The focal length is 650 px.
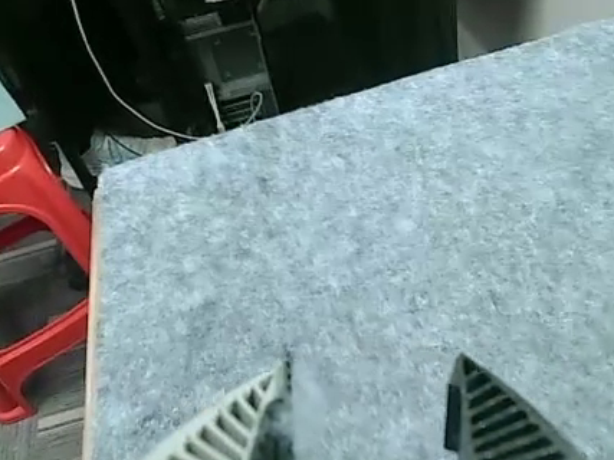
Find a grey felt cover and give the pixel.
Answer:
[550, 210]

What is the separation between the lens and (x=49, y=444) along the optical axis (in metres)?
1.064

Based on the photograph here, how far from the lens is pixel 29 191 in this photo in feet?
3.004

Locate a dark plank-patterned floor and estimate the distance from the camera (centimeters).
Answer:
(33,456), 106.2 centimeters

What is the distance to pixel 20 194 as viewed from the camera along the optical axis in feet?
2.997

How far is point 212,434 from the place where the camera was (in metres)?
0.103

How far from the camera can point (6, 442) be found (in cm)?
109.1

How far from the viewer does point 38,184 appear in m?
0.917

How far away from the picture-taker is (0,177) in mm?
894
